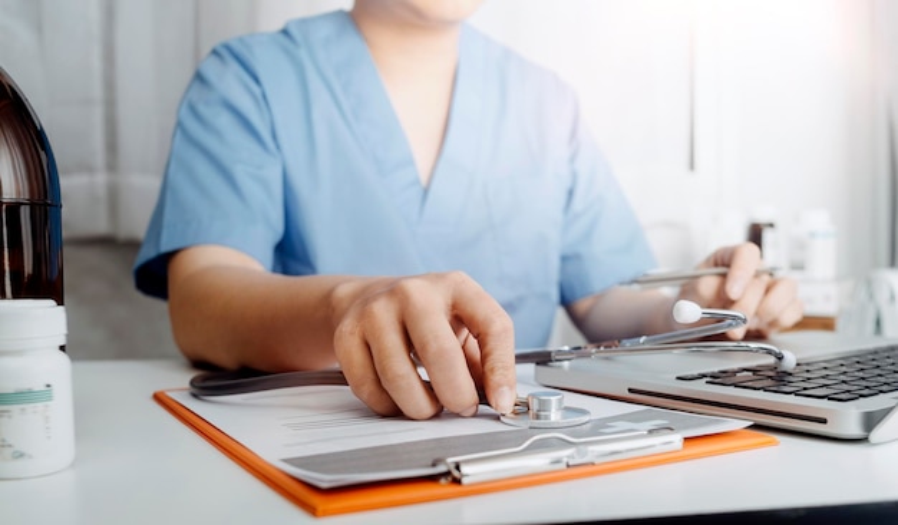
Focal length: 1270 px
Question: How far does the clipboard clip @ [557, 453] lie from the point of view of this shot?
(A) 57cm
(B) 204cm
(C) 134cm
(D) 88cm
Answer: (A)

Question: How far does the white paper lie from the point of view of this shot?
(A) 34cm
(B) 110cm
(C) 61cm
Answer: (C)

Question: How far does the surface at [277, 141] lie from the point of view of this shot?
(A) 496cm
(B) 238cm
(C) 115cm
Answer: (C)

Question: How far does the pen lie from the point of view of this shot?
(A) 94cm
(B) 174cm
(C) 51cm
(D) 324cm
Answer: (A)

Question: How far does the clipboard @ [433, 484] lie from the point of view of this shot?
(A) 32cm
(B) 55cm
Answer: (B)

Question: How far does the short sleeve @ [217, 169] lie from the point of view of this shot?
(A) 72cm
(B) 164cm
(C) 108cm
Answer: (C)

